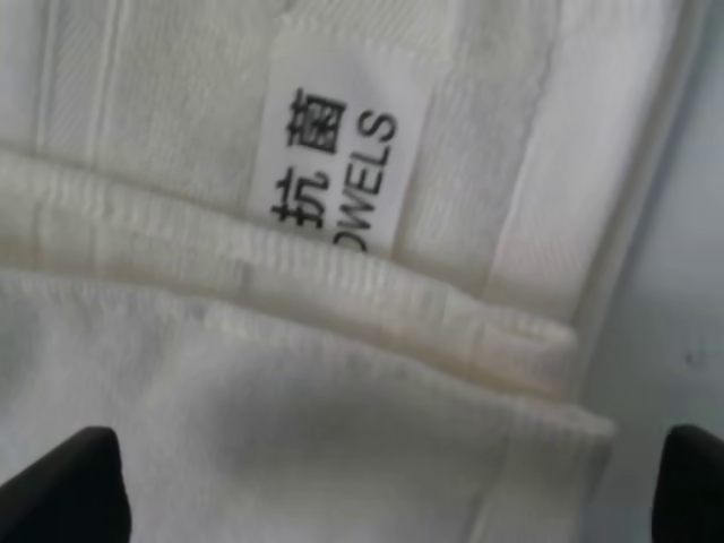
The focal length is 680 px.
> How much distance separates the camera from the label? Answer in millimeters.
128 mm
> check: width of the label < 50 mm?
yep
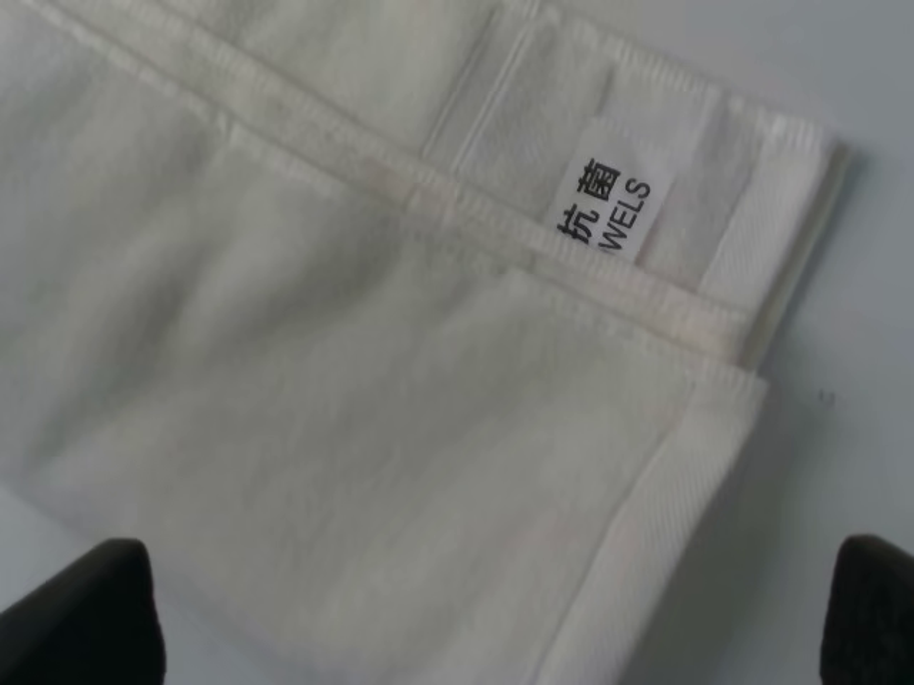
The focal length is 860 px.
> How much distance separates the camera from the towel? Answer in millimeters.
258 mm
